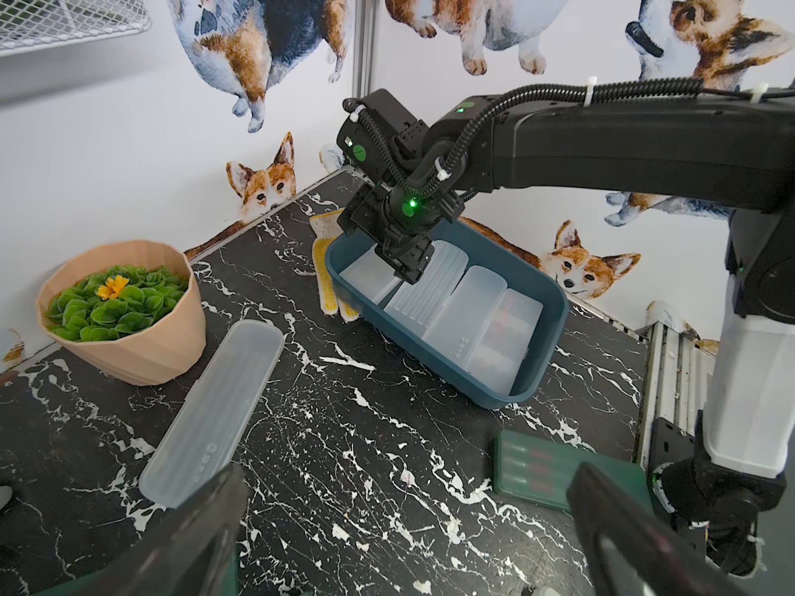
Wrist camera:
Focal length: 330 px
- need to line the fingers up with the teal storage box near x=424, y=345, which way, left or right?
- right
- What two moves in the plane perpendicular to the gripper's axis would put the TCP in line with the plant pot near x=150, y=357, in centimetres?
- left: 28.2 cm, down: 13.4 cm
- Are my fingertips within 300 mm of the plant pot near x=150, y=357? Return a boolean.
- false
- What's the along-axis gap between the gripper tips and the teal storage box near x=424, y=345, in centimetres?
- approximately 30.4 cm
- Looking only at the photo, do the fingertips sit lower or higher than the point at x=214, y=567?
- higher
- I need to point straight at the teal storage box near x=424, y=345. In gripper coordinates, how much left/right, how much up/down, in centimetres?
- right: 1.7 cm, down: 17.1 cm
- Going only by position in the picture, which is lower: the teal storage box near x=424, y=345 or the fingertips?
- the fingertips
